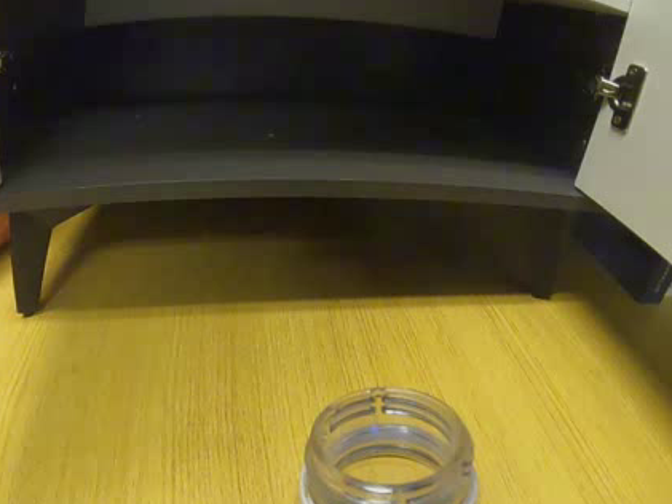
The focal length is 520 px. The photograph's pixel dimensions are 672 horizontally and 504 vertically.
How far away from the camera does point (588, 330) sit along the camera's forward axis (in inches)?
15.15

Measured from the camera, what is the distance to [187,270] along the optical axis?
0.419 meters

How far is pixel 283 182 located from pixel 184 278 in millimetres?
148

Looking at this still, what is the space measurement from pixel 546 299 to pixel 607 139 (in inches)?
6.73

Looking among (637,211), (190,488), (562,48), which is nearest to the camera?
(190,488)

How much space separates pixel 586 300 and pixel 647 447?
0.185 metres

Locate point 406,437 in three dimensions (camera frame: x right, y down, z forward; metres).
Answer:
(0.013, 0.041, 0.093)

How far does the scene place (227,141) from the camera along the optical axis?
381mm

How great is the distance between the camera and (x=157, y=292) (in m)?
0.388

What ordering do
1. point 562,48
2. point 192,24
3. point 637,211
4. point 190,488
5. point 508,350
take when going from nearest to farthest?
point 190,488
point 637,211
point 508,350
point 562,48
point 192,24

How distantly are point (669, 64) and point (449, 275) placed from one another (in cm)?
27.2

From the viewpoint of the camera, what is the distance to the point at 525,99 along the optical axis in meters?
0.480

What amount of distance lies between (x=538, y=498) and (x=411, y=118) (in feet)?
1.314

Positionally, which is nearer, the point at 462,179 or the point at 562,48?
the point at 462,179

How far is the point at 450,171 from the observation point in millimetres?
356

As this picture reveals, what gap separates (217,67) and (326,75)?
4.75 inches

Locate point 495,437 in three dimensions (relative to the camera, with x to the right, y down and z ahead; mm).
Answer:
(96, 126, 278)

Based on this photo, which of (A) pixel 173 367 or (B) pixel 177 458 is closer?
(B) pixel 177 458

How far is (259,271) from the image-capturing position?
1.390ft

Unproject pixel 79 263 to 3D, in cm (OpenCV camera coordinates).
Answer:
(-23.1, 0.3, 41.9)

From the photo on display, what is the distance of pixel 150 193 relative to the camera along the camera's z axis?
306 millimetres

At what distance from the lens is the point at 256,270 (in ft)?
1.397

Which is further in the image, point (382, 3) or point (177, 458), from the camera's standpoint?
point (382, 3)
